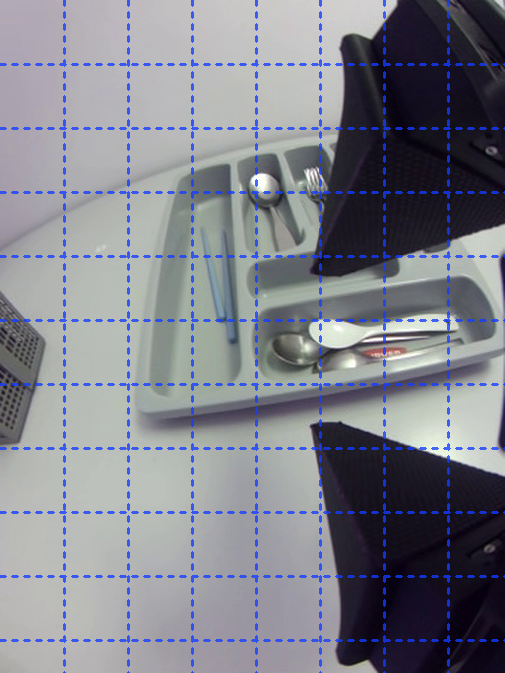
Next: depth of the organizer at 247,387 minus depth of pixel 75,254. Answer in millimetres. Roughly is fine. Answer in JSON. {"answer_mm": -271}
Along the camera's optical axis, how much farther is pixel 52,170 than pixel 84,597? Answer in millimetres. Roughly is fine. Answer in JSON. {"answer_mm": 411}
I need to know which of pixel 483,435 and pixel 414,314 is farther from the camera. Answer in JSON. {"answer": "pixel 414,314"}
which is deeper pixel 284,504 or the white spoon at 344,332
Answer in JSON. {"answer": "white spoon at 344,332"}
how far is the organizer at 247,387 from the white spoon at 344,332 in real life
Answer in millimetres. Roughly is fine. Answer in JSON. {"answer_mm": 86}
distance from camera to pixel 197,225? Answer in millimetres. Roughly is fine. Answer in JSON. {"answer_mm": 413}
